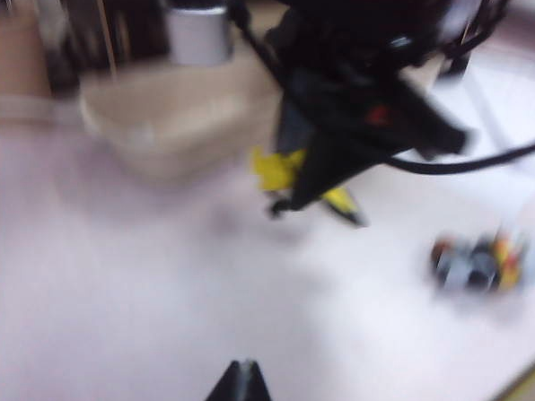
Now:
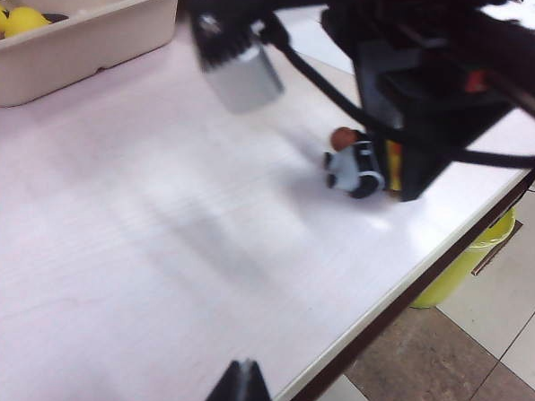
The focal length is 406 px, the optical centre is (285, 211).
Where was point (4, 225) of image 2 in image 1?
[149, 290]
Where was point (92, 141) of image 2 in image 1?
[218, 223]
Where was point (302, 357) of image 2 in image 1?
out of view
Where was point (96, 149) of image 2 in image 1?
[221, 231]
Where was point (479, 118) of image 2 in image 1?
moved
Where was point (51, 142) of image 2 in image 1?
[185, 221]
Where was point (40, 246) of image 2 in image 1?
[177, 312]
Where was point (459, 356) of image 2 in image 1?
out of view
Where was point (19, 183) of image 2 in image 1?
[160, 255]
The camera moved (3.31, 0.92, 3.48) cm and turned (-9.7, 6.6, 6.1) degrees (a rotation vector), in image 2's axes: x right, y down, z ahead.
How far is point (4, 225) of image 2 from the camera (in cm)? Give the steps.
In image 1: (149, 290)
Lens distortion: small
With the camera's turn undone = (149, 290) rotated by (9.7, -6.6, -6.1) degrees = (104, 239)
Disparity in x = 104 - 4 = 100 px
Pixels from centre = 104 - 285 = -181 px
Depth = (focal length · move right - pixels from centre · move ahead) / disparity = (406 · 3.31 - (-181) · 3.48) / 100 = (1343.86 - (-629.88)) / 100 = 1973.74 / 100 = 19.7 cm
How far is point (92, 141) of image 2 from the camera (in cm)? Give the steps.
In image 1: (218, 223)
Lens distortion: small
With the camera's turn undone = (218, 223) rotated by (9.7, -6.6, -6.1) degrees = (166, 163)
Disparity in x = 166 - 92 = 74 px
Pixels from centre = 166 - 285 = -119 px
Depth = (focal length · move right - pixels from centre · move ahead) / disparity = (406 · 3.31 - (-119) · 3.48) / 74 = (1343.86 - (-414.12)) / 74 = 1757.98 / 74 = 23.8 cm
